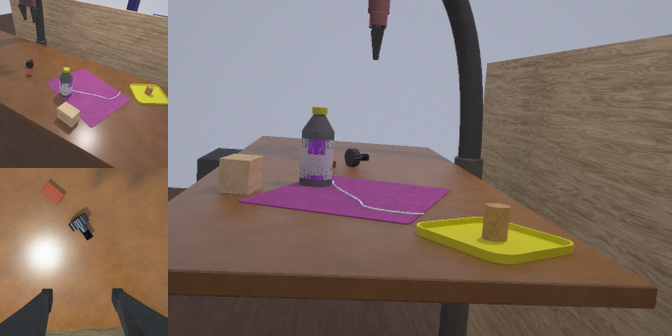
If you stretched a string from the block @ <53, 193> straight to the bolt @ <81, 226>, how long would it be?
around 101 millimeters

Distance of the point at <167, 268> relative to the point at <27, 259>?
around 380 millimeters

Which is farther away in this picture, the block @ <53, 193> or the point at <161, 288>?
the point at <161, 288>

So how far away from us is the bolt @ <81, 226> in this picture?
around 379 millimeters

I'd like the distance from the camera to the point at <8, 301>.
around 473 millimeters

How far away does the point at <165, 297> sit from the point where this was shot?
around 500 millimeters

